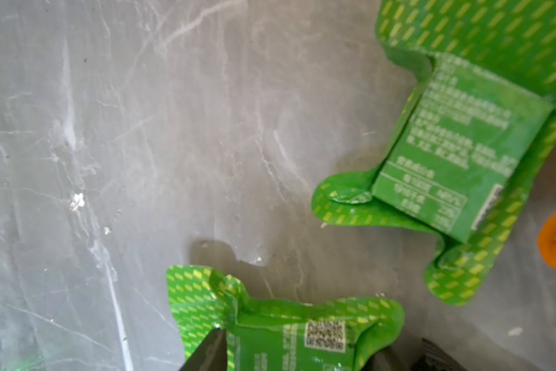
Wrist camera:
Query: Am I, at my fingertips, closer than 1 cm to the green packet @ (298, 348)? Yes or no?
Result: no
